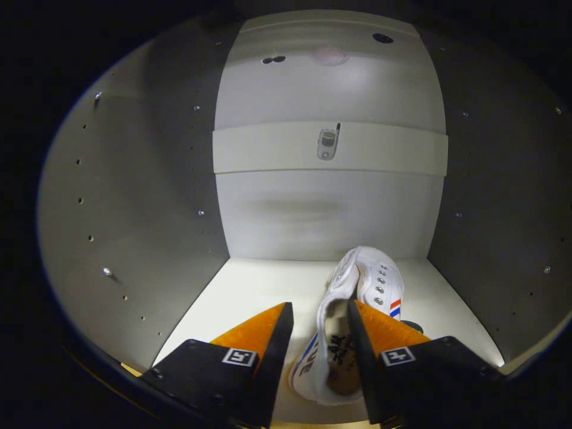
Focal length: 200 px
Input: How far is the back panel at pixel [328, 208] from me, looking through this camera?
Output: It's about 266 mm away.
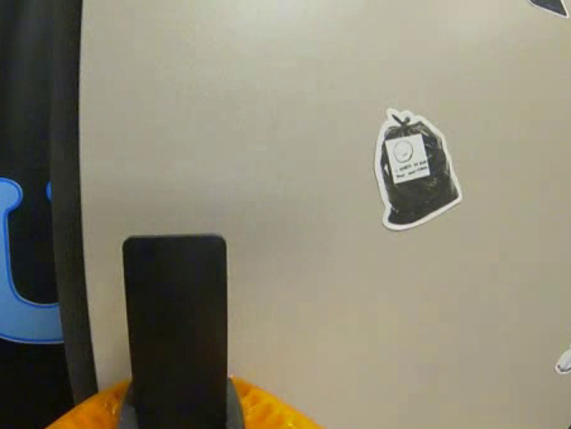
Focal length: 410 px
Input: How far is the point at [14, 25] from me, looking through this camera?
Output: It's about 487 mm away.
